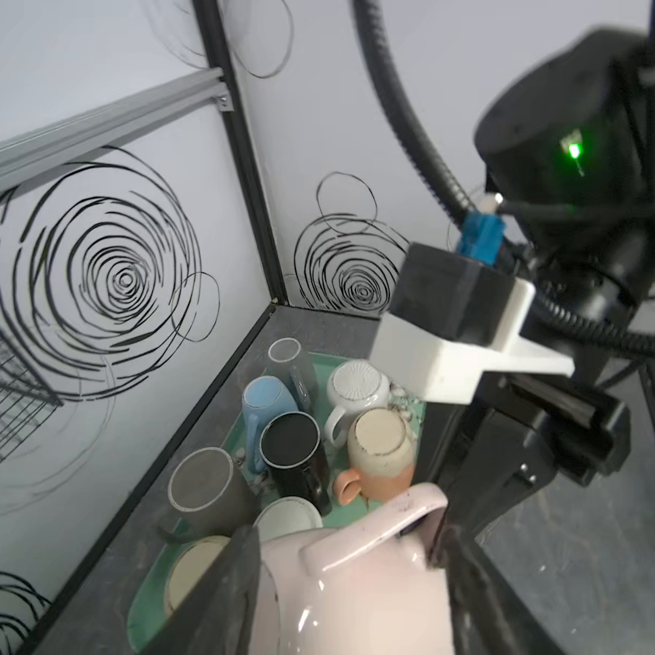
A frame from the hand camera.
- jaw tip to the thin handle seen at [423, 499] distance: 9 centimetres
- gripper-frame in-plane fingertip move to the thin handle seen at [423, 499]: Right: 4 centimetres and down: 6 centimetres
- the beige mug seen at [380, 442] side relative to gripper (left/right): Right
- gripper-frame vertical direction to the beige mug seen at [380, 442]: Down
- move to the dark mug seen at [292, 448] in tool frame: Left: 7 centimetres, down: 24 centimetres and forward: 29 centimetres
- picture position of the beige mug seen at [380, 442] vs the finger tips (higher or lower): Higher
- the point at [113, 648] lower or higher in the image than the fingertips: Lower
